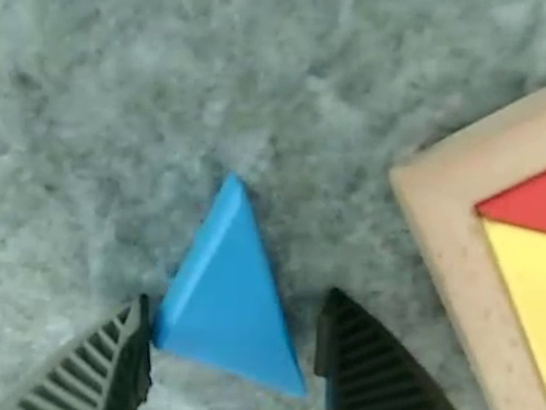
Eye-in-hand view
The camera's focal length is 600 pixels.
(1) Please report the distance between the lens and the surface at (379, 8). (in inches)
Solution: It's roughly 3.8 in from the lens.
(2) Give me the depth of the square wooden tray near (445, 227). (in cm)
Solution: 10.4 cm.
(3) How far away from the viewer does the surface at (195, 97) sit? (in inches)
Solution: About 3.9 in from the camera.
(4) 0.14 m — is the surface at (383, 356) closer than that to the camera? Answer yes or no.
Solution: yes
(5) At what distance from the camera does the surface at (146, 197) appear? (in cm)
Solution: The depth is 10.3 cm.
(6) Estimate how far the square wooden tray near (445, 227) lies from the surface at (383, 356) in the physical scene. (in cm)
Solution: ~2.4 cm
